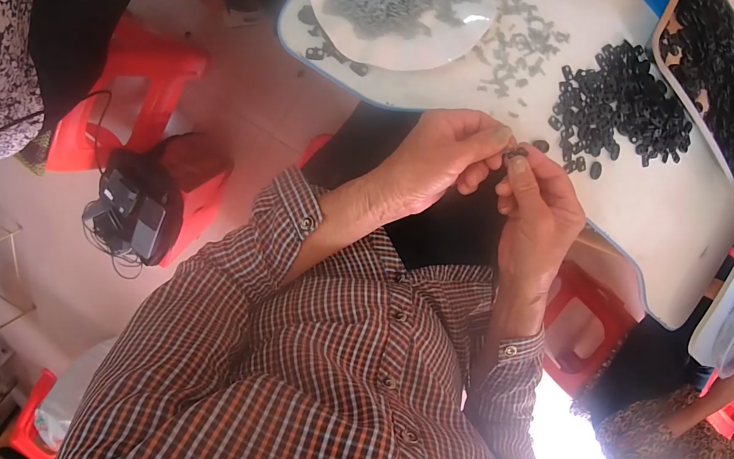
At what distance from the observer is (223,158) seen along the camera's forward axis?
40.85 inches

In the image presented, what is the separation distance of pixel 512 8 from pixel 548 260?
0.273 m

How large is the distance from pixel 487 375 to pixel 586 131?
307 mm

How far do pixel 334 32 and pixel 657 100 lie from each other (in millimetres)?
415

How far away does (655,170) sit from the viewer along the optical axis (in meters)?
0.403

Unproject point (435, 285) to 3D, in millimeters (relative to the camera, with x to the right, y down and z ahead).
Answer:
(79, 66, 429)

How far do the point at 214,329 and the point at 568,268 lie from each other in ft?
3.756

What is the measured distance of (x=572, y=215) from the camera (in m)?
0.298

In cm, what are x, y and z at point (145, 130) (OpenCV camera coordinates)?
(-56.8, -24.0, 81.0)

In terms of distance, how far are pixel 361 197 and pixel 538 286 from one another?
0.583 ft

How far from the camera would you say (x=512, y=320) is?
339mm

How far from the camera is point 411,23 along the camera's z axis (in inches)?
13.23

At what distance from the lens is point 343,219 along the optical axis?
333mm

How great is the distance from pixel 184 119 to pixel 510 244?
101.3cm

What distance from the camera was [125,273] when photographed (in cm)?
72.9

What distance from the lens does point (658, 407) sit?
2.039ft

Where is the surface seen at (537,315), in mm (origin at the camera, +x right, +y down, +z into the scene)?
(163, 86, 331)

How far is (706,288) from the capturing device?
0.492m
